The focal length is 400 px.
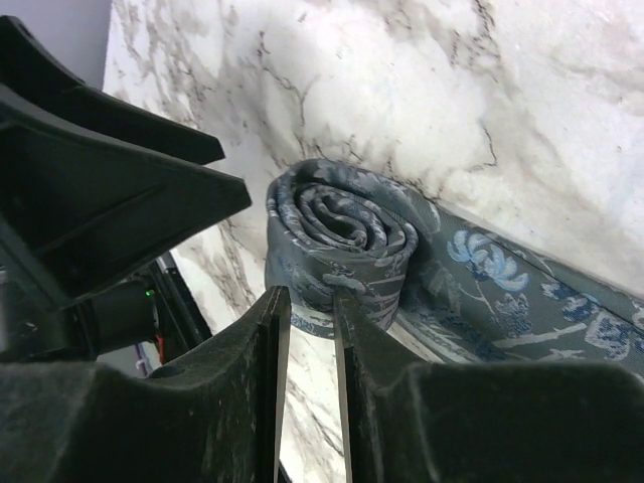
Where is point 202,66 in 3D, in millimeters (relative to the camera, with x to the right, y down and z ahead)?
(-87, -126, 279)

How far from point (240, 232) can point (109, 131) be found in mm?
101

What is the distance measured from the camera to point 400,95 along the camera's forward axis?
0.548 ft

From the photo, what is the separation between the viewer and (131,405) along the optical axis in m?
0.04

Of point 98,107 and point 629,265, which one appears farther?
point 98,107

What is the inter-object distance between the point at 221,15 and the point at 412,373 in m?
0.28

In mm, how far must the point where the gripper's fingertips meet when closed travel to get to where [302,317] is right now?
10

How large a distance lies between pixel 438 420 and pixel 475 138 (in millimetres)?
135

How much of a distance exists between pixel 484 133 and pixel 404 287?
0.07 m

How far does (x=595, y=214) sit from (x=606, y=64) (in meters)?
0.04

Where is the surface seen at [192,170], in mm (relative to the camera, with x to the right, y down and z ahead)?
(-52, -29, 155)

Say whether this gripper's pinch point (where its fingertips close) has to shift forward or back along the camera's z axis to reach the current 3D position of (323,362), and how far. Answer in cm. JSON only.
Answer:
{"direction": "forward", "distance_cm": 8.2}

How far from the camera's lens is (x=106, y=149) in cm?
13.6

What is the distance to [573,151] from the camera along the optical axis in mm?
125

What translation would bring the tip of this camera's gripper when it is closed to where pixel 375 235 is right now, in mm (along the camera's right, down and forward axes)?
(26, -23, 6)

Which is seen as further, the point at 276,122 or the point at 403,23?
the point at 276,122

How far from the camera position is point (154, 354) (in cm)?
43.7

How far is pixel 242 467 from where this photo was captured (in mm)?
83

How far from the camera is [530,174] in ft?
0.44

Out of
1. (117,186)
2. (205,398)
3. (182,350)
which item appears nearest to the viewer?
(205,398)

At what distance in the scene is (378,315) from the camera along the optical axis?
5.83 inches

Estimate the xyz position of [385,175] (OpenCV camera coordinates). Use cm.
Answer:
(2.7, -3.1, 17.9)

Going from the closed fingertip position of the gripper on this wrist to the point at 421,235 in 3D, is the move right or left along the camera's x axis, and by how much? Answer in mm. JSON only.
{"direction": "right", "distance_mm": 44}

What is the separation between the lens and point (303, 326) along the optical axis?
0.510 feet

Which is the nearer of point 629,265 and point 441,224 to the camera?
point 629,265

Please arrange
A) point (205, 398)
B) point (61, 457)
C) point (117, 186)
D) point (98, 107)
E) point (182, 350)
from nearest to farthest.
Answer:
point (61, 457) → point (205, 398) → point (117, 186) → point (98, 107) → point (182, 350)

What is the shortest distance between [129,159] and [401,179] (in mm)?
109
